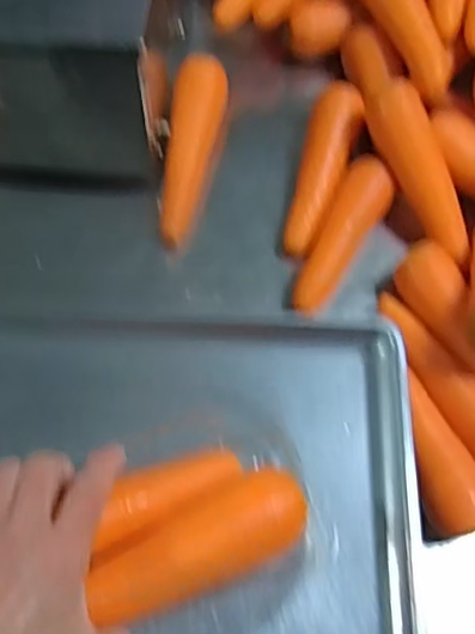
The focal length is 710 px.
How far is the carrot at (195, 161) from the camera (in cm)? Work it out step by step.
Endpoints: (205, 53), (173, 248)
Actual size ≈ 17.4 cm
Apparent size = √((205 - 173)² + (248 - 53)²) = 198 px
Depth = focal length · actual size / apparent size = 710 · 17.4 / 198 = 62.4 cm
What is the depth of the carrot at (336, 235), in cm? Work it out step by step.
Endpoints: (380, 159), (303, 313)
Actual size ≈ 14.0 cm
Apparent size = √((380 - 303)² + (313 - 159)²) = 172 px
Depth = focal length · actual size / apparent size = 710 · 14.0 / 172 = 57.8 cm
